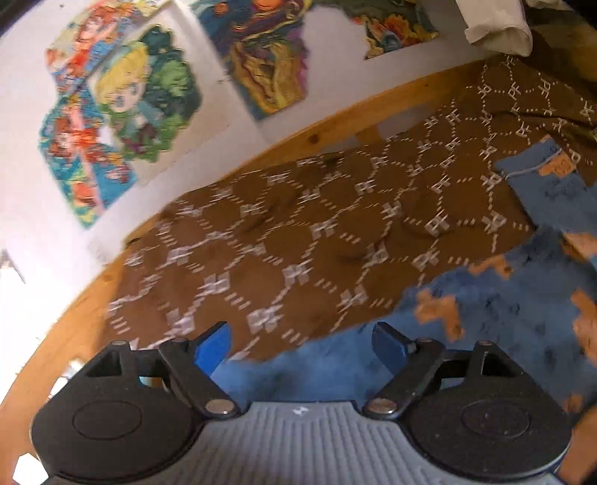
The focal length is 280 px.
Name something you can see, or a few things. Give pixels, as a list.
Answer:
- white cloth [496,26]

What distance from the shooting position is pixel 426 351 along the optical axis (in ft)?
0.28

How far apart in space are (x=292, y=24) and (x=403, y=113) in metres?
0.32

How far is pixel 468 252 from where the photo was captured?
0.873 ft

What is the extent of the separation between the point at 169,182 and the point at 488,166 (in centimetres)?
63.9

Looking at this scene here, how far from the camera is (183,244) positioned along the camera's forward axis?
352mm

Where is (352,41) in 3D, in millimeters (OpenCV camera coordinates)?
(115, -489, 475)

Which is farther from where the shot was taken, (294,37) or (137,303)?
(294,37)

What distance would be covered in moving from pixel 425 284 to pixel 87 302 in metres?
0.49

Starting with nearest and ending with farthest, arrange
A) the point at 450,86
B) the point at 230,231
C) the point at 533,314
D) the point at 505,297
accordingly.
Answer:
the point at 533,314, the point at 505,297, the point at 230,231, the point at 450,86

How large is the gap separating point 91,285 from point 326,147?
20.28 inches

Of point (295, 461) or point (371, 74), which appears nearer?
point (295, 461)

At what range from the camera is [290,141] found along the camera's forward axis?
0.51 meters

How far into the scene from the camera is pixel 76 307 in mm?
322

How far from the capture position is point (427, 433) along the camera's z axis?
0.05m

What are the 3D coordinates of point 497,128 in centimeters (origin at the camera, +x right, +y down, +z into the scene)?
(34.4, -22.8, 35.5)

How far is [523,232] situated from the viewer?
24.2cm

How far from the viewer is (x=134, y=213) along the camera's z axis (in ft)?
1.98
